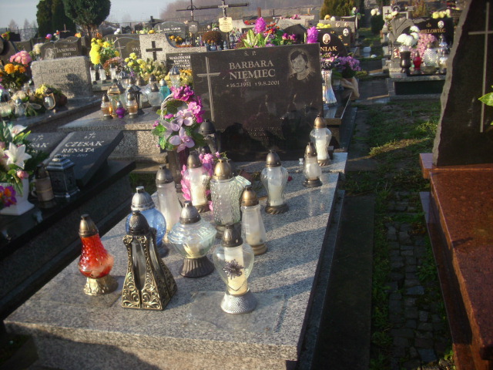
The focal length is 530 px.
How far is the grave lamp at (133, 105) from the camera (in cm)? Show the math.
Opposite edges: (129, 92), (135, 117)
Actual size ≈ 23.9 cm
Size in pixels = √((135 − 129)² + (117 − 92)²) = 26 px
Depth = focal length × actual size ÷ size in pixels = 530 × 23.9 ÷ 26 = 487.2 cm
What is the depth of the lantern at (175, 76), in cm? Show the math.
Opposite edges: (174, 65), (174, 87)
Actual size ≈ 21.4 cm
Size in pixels = 87 − 65 = 22 px
Depth = focal length × actual size ÷ size in pixels = 530 × 21.4 ÷ 22 = 515.5 cm
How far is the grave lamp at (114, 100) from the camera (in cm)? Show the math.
Opposite edges: (118, 81), (112, 116)
Actual size ≈ 36.6 cm
Size in pixels = √((118 − 112)² + (116 − 81)²) = 36 px
Depth = focal length × actual size ÷ size in pixels = 530 × 36.6 ÷ 36 = 538.8 cm
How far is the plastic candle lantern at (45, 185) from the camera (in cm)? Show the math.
Opposite edges: (39, 165), (49, 207)
Actual size ≈ 24.3 cm
Size in pixels = √((49 − 39)² + (207 − 165)²) = 43 px
Depth = focal length × actual size ÷ size in pixels = 530 × 24.3 ÷ 43 = 299.5 cm
